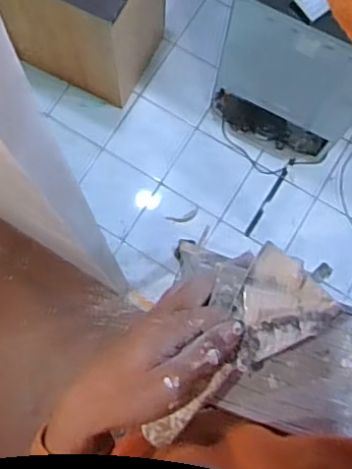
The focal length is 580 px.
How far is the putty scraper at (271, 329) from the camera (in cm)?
42.4
